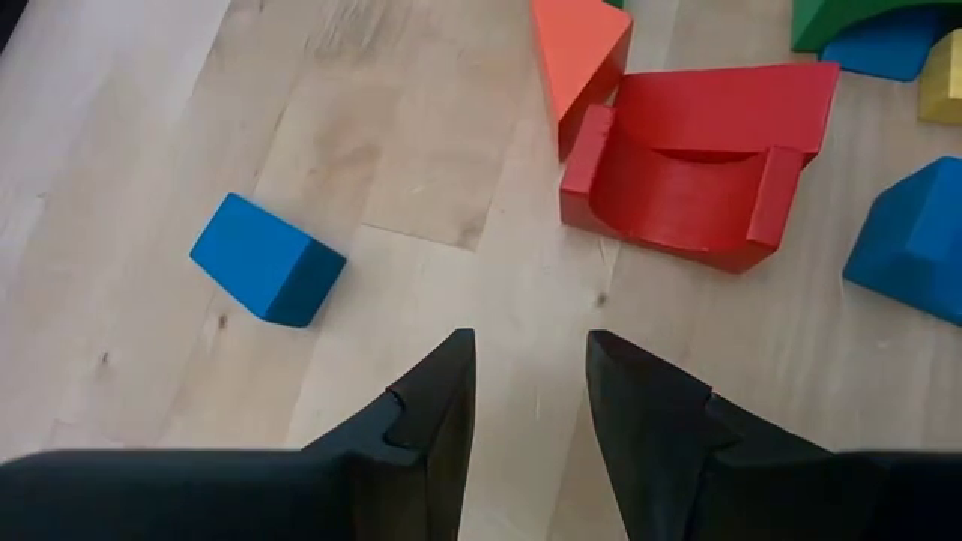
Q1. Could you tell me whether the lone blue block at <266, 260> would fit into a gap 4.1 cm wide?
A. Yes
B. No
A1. A

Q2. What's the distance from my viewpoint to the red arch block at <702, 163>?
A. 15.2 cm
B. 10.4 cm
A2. A

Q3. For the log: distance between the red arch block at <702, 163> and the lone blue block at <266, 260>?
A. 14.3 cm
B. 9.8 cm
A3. A

